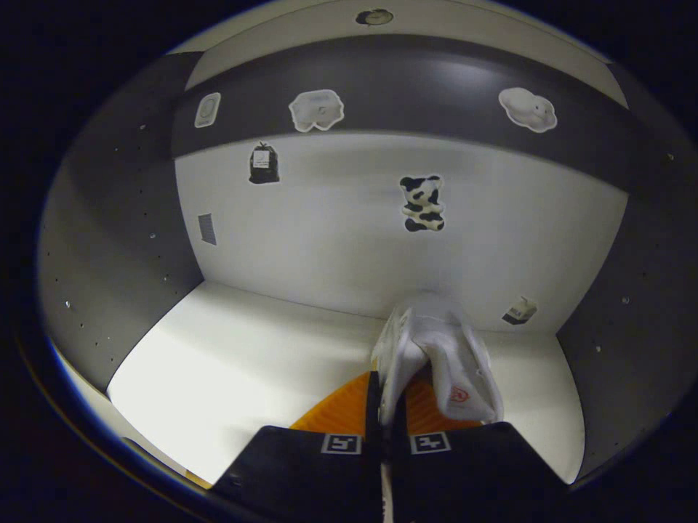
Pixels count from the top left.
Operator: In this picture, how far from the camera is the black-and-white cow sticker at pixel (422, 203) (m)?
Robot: About 0.162 m.
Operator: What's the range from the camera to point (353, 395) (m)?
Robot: About 0.104 m.
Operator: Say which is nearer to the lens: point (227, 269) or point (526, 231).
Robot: Point (526, 231).
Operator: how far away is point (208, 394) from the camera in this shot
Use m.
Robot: About 0.150 m.
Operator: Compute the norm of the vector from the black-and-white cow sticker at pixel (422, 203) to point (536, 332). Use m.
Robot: About 0.219 m.
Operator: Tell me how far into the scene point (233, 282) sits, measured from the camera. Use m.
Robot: About 0.286 m.
